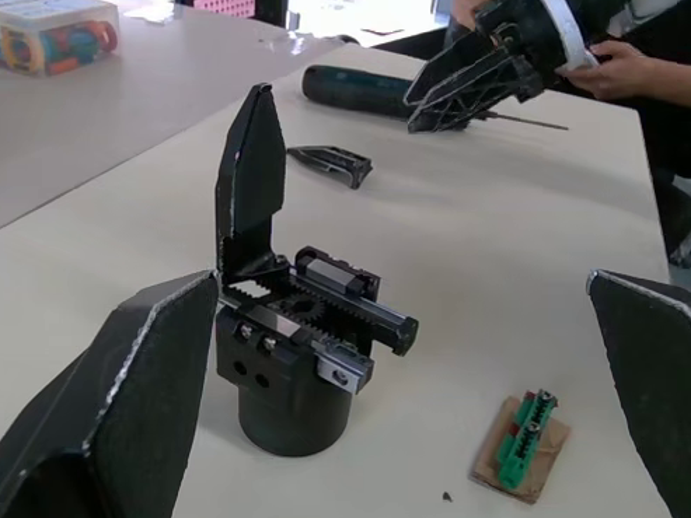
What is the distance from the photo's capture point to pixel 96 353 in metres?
0.069

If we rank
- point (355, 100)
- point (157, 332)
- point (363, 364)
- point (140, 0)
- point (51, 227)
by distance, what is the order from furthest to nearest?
point (140, 0)
point (355, 100)
point (51, 227)
point (363, 364)
point (157, 332)

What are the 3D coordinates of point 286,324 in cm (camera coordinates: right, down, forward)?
(-2.1, 2.3, 19.9)

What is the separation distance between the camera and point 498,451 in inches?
9.25

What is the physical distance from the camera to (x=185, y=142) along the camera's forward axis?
44.5 centimetres

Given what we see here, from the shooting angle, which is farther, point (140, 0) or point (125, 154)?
point (140, 0)

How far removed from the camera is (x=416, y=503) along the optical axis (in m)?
0.216

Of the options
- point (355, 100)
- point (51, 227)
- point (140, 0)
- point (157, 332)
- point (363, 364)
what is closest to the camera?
point (157, 332)

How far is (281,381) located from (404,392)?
0.088 metres

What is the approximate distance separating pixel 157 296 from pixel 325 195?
0.328 m

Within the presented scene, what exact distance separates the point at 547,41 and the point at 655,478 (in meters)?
0.272

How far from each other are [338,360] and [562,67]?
222 millimetres

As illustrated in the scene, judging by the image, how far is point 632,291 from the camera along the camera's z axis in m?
0.089

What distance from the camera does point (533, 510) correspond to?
21.9cm

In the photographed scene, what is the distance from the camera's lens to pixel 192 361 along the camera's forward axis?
0.292 ft

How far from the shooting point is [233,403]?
0.803ft

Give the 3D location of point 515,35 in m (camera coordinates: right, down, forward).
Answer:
(0.094, -0.124, 0.302)

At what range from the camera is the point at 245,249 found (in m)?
0.210

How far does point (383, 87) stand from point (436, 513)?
0.401m

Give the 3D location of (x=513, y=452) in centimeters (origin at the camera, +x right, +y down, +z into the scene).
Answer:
(6.9, 8.0, 22.6)

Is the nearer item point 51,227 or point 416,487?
point 416,487

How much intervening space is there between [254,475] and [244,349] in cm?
5.6

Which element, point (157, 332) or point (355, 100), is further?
point (355, 100)
